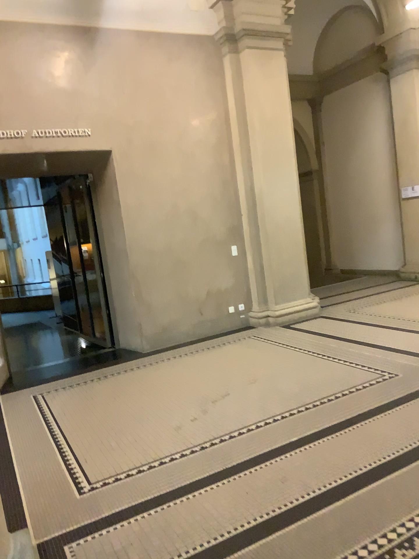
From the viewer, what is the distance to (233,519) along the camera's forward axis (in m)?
2.45

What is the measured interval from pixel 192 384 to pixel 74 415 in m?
1.19

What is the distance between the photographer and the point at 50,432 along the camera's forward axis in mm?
3955

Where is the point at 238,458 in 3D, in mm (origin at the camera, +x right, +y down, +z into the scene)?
(197, 1243, 3115)

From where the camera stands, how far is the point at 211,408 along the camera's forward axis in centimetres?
406

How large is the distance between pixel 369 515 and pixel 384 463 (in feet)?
1.85

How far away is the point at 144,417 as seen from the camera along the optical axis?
13.3ft

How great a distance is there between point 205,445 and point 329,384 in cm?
144

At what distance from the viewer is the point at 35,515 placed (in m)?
2.73

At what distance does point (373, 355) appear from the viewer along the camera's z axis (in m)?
4.82

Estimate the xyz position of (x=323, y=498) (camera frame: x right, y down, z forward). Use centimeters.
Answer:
(63, 123, 254)

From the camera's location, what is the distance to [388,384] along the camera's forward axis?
4.06 meters

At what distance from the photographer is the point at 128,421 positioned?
4.00 m

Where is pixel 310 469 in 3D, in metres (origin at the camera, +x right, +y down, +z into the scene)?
(0.62, 1.20, 2.85)

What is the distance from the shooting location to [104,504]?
2771mm
